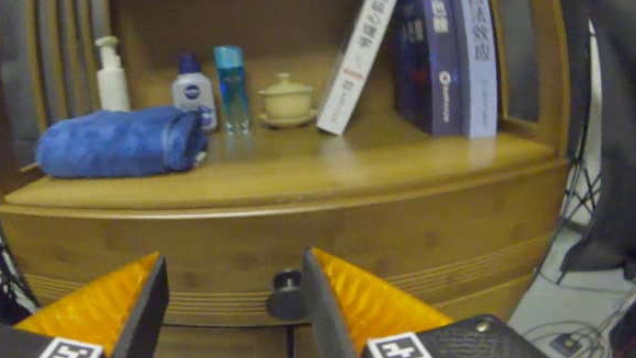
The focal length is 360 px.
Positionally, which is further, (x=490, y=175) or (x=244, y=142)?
(x=244, y=142)

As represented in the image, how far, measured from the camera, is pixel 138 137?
0.302m

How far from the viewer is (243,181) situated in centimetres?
30.1

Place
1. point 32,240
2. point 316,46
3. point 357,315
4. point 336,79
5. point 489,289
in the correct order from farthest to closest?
point 316,46
point 336,79
point 489,289
point 32,240
point 357,315

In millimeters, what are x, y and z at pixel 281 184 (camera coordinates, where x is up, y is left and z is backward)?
(-5, 29, -288)

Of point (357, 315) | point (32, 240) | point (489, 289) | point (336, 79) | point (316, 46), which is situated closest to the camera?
point (357, 315)

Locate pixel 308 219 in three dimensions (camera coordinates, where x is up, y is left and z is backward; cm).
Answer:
(-3.5, 0.7, -27.2)

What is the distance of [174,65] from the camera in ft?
1.759

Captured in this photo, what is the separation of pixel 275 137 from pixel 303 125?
0.071 m

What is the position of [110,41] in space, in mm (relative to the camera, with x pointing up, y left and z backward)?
(224, 296, -417)

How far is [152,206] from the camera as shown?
0.858 ft

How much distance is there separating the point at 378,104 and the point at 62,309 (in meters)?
0.561

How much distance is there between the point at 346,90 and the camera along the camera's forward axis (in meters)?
0.424

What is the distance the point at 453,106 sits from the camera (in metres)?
0.386

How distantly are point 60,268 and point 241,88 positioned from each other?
1.200 ft

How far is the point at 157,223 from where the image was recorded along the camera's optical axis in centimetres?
25.5

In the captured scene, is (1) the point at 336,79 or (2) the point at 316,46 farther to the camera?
(2) the point at 316,46

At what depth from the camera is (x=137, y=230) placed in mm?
255

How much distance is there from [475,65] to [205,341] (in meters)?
0.411

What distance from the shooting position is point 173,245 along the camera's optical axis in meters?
0.265

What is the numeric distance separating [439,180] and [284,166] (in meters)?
0.142

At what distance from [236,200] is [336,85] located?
0.767 ft

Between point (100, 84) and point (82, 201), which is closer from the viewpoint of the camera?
point (82, 201)
